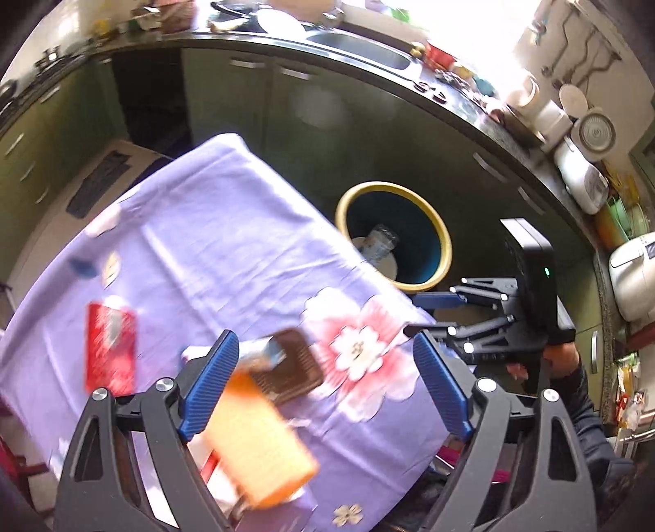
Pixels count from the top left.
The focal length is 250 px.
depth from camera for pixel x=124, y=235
I'd estimate 26.7 centimeters.
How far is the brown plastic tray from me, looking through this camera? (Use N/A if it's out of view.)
The depth is 23.4 centimeters.
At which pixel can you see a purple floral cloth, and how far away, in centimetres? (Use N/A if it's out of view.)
x=204, y=246, 29.4 centimeters
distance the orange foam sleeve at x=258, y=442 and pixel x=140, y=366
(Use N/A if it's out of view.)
About 17.1 centimeters, straight-line.
